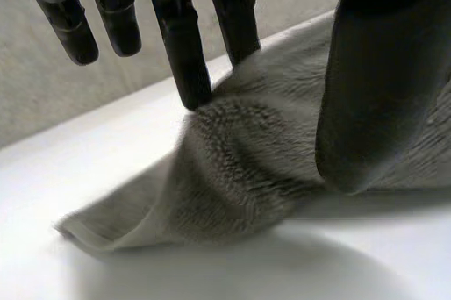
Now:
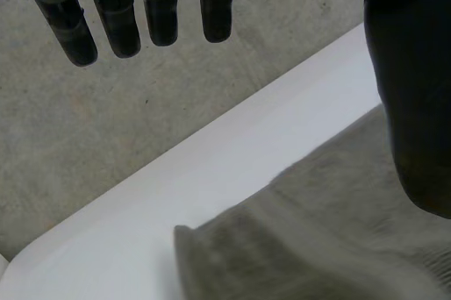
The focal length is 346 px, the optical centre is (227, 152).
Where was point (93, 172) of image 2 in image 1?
out of view
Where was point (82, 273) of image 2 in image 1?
out of view
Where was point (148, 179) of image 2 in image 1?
out of view
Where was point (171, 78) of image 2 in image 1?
[21, 62]
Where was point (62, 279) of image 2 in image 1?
out of view
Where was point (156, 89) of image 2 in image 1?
out of view
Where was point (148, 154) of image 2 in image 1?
out of view
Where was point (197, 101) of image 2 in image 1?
[53, 94]
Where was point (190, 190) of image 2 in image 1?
out of view
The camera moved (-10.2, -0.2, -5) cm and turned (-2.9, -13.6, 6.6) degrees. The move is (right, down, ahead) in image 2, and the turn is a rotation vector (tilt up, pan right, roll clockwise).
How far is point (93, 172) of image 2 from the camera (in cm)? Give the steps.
Same point in image 1: out of view, so can't triangulate
Depth by eye ≈ 63.4 cm
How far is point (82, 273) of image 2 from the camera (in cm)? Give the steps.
Same point in image 1: out of view, so can't triangulate
Depth by eye ≈ 40.4 cm
